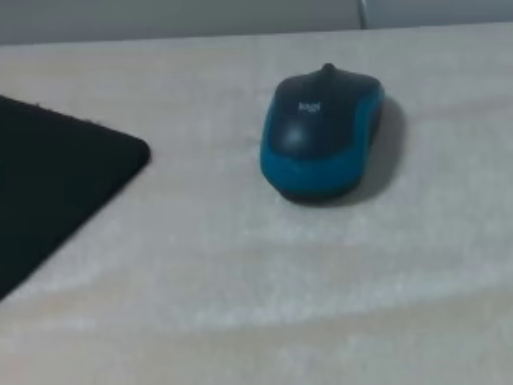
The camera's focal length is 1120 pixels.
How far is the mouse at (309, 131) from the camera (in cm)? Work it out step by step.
Real size ≈ 5.3 cm
Endpoints: (267, 118), (368, 150)
Size in pixels = √((368 − 267)² + (150 − 118)²) = 106 px
Distance from the camera = focal length × real size ÷ size in pixels = 1120 × 5.3 ÷ 106 = 56.0 cm
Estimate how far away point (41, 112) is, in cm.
63.4
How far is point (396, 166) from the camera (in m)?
0.581
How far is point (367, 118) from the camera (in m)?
0.567
